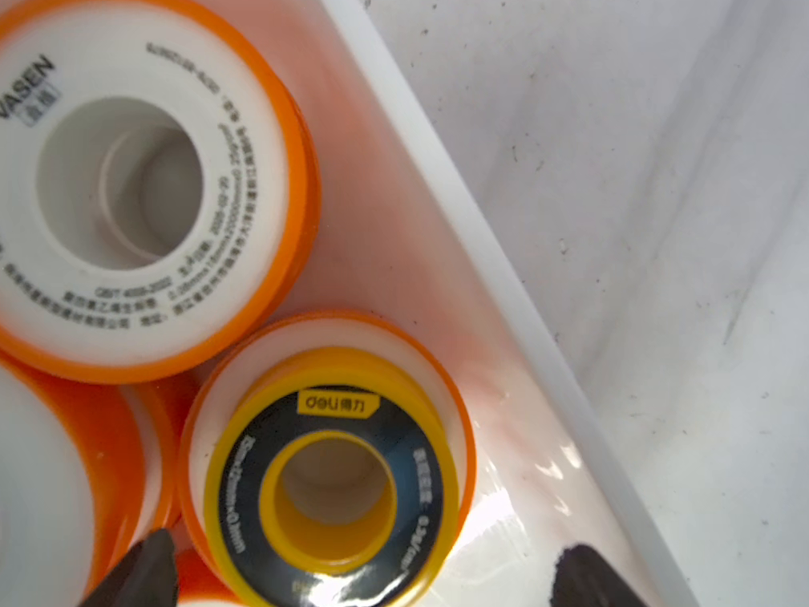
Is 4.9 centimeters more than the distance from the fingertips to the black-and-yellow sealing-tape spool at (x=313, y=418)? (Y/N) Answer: Y
